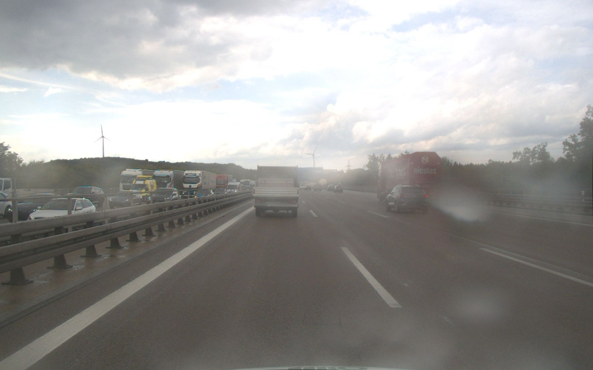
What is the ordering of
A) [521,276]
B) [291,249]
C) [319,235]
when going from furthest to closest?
[319,235] → [291,249] → [521,276]

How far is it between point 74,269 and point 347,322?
15.9ft

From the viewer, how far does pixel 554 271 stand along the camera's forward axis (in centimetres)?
872

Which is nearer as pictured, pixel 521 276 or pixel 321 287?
pixel 321 287

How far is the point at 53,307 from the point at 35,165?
83.3 meters

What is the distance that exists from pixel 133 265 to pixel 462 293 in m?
5.64

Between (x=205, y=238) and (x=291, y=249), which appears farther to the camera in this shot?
(x=205, y=238)

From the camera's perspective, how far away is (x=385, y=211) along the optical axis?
27718mm

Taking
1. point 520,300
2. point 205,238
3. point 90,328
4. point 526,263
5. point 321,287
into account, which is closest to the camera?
point 90,328

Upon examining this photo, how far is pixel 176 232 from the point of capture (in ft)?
47.1

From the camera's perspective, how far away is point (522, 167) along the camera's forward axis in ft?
228

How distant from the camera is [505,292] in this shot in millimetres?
6967

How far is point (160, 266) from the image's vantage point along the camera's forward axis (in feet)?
29.0

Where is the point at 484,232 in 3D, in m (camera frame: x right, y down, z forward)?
(5.85, 1.53, 15.92)

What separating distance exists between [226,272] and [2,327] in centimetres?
389

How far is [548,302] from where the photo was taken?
21.1ft

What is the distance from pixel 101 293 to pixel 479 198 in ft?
156

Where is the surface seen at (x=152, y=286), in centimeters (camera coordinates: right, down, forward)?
(-214, 143, 715)

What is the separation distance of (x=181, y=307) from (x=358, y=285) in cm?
262

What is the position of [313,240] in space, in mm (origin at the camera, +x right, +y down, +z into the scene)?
(320, 1496, 13361)

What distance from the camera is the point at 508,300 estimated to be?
6418 mm

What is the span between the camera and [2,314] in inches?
213

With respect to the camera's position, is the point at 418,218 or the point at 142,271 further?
the point at 418,218
